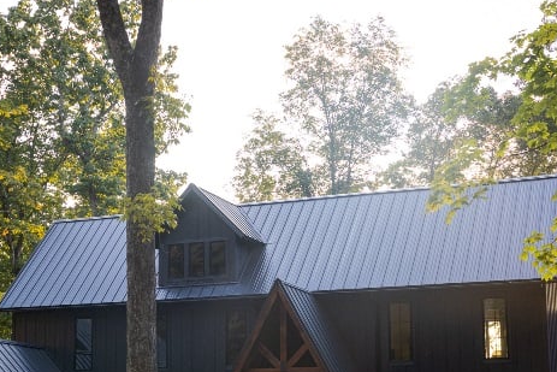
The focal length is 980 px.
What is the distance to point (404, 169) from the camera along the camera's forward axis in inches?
1588

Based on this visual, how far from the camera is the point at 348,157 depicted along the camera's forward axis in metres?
41.1

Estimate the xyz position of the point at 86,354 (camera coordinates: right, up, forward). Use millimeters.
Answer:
(-5412, -4740, 27143)

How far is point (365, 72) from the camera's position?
41.7 metres

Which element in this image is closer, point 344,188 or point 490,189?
point 490,189

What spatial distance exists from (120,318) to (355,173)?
55.1 ft

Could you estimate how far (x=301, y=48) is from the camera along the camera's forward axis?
41.8m

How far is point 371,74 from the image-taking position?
137ft

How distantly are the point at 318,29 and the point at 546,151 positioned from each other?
30.1m

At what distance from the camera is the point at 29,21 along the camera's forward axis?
1437 inches

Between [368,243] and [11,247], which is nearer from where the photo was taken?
[368,243]

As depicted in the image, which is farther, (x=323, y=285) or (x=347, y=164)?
(x=347, y=164)

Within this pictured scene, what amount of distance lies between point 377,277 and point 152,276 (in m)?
10.8

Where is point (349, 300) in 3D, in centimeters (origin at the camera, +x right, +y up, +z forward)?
(179, -291, 2514)

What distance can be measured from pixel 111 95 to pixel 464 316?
17813 millimetres

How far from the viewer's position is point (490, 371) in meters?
23.6

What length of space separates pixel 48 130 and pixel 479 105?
2652cm

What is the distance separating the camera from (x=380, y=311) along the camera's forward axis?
2478 centimetres

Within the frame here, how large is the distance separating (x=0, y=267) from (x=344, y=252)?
16.2 meters

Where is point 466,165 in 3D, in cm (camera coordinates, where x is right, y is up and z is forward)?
(238, 25, 1287)

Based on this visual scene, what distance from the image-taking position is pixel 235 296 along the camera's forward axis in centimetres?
2517
